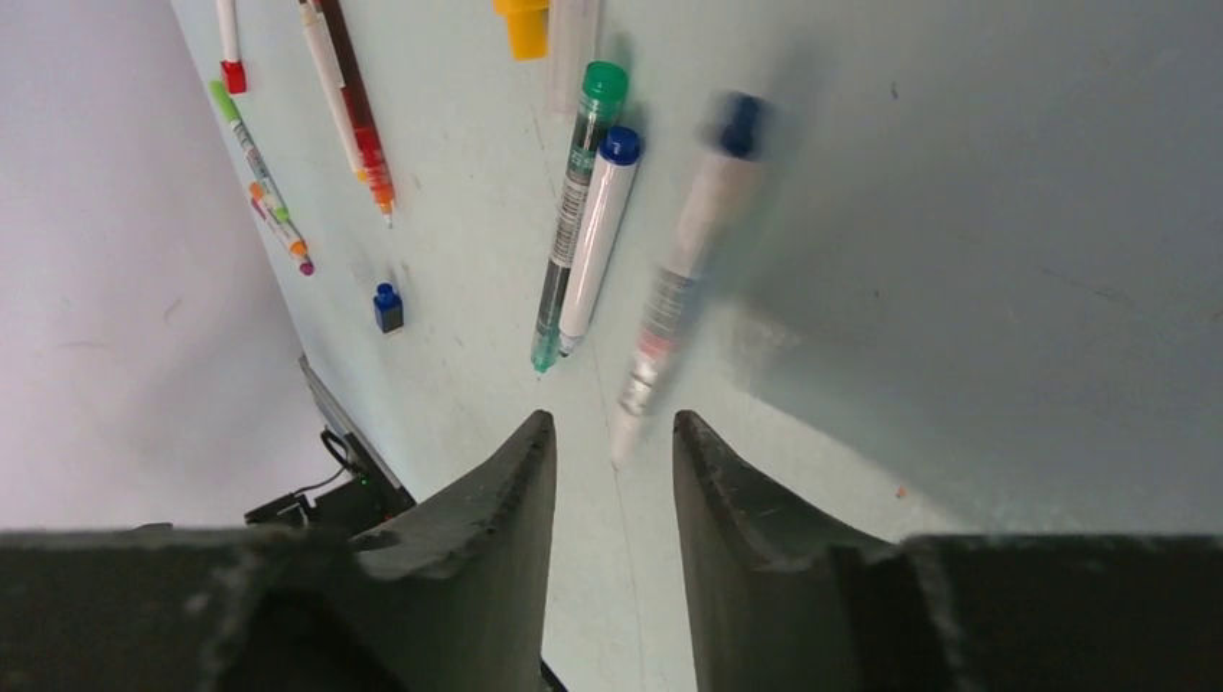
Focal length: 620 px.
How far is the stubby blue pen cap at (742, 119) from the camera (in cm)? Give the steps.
True span ≈ 1.1 cm
Edge pixels: (735, 155), (747, 95)
Apparent span = √((747 - 735)² + (155 - 95)²) = 61 px
Distance from the camera = focal length · true span / apparent span = 620 · 1.1 / 61 = 11.2 cm
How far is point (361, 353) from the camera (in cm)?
51.0
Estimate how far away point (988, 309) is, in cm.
9.7
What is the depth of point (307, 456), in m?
0.934
